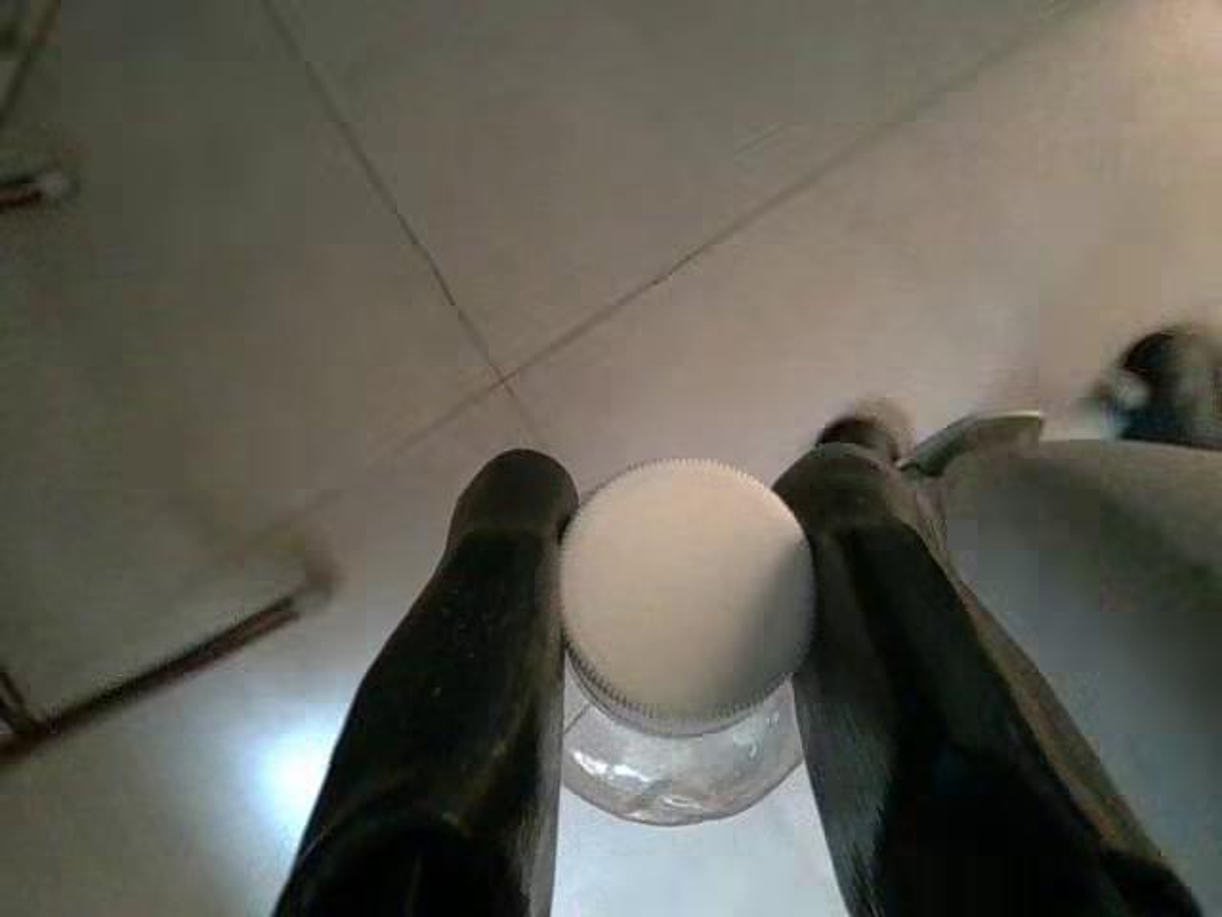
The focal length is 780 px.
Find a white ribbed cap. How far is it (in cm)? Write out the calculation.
Position in the image: (684, 558)
Opposite edges: (686, 461), (686, 732)
Size in the image = 732 - 461 = 271 px
True size ≈ 2.9 cm
Distance = focal length · true size / size in the image = 780 · 2.9 / 271 = 8.3 cm
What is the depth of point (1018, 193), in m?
0.57
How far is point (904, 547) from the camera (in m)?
0.07
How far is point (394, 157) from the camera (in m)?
0.63
